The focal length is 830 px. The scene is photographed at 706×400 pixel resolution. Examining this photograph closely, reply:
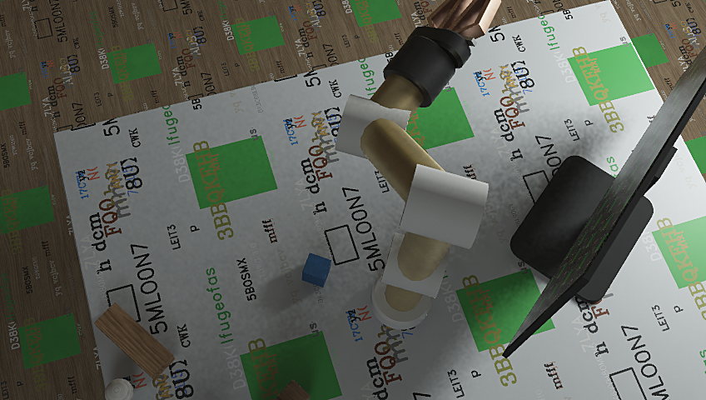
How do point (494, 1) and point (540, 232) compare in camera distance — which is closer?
point (494, 1)

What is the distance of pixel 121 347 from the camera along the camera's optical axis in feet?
3.954

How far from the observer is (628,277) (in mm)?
1333

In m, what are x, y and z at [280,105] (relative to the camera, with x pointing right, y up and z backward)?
(-0.125, 0.162, -1.415)

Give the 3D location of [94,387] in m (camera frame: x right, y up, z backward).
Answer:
(-0.582, -0.422, -1.862)

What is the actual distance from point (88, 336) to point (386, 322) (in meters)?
0.937

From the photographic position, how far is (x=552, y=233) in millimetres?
1343

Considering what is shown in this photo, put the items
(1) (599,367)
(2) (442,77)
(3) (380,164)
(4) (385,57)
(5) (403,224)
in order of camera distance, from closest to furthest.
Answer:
(5) (403,224) < (3) (380,164) < (2) (442,77) < (1) (599,367) < (4) (385,57)

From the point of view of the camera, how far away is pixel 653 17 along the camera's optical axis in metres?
2.373

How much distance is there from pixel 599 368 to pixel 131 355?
27.72 inches

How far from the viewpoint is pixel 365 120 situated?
3.239 ft

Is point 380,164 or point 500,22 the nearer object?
point 380,164

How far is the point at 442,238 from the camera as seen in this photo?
2.818 feet

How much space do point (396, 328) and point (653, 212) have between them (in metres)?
0.477

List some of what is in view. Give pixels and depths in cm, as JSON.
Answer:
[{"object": "ball", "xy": [119, 390], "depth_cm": 117.1}, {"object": "block", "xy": [135, 341], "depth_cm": 121.0}, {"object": "monitor", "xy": [581, 198], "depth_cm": 137.1}]

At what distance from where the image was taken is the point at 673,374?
4.180 ft

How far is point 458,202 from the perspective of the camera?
0.838 m

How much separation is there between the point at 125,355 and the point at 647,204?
0.870m
